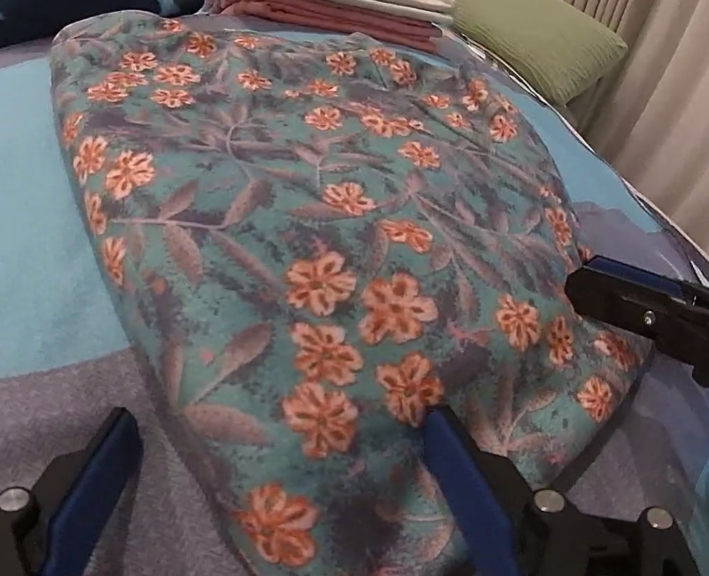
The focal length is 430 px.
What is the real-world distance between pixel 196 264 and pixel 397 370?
0.193 feet

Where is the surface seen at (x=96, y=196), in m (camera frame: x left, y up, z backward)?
(0.085, 0.032, -0.123)

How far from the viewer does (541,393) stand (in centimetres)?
12.7

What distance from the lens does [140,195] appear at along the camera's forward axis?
0.12 m

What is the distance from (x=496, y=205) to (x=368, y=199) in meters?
0.06

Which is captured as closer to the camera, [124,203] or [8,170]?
[124,203]

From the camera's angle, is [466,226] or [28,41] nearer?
[466,226]

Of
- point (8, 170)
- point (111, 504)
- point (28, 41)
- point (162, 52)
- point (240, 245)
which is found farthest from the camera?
point (28, 41)

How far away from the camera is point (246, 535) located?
80 millimetres

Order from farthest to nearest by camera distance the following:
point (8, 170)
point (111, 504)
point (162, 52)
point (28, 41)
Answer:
1. point (28, 41)
2. point (162, 52)
3. point (8, 170)
4. point (111, 504)

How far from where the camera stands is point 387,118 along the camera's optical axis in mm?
200

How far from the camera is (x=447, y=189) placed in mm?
165

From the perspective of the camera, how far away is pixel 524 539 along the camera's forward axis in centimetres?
6.8

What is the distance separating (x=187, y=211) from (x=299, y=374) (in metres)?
0.06

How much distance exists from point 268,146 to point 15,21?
281mm

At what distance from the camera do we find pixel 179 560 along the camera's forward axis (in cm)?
8.0

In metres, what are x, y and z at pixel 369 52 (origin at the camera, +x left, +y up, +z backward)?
(-0.014, 0.140, -0.230)

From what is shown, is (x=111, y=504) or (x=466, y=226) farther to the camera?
(x=466, y=226)

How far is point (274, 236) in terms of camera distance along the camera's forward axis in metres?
0.12

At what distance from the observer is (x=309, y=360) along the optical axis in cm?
10.0

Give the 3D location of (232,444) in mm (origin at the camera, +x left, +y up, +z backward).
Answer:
(25, -33, -84)

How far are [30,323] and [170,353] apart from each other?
0.190 ft

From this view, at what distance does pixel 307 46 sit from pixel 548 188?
0.541 feet
